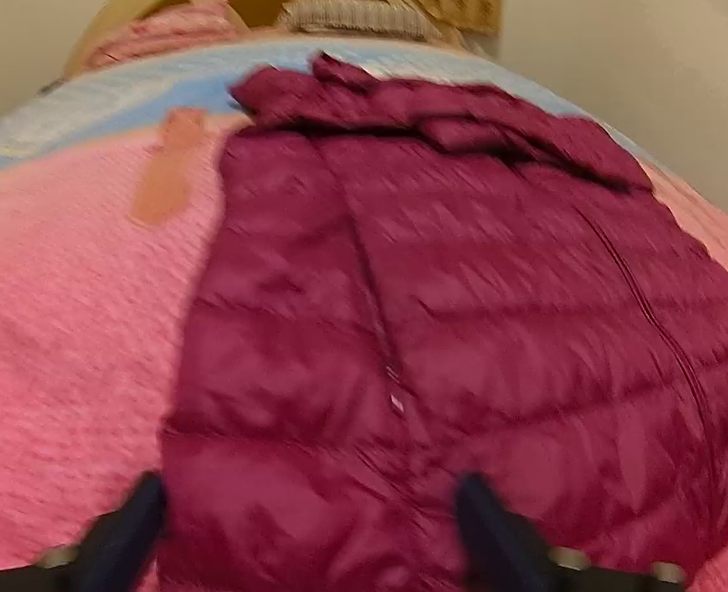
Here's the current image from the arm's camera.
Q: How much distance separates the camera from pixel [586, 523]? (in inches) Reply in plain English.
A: Roughly 4.1 inches.
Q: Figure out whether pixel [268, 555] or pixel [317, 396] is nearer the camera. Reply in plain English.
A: I'd say pixel [268, 555].
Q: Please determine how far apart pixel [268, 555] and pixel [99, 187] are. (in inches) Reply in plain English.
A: Somewhere around 11.4 inches.
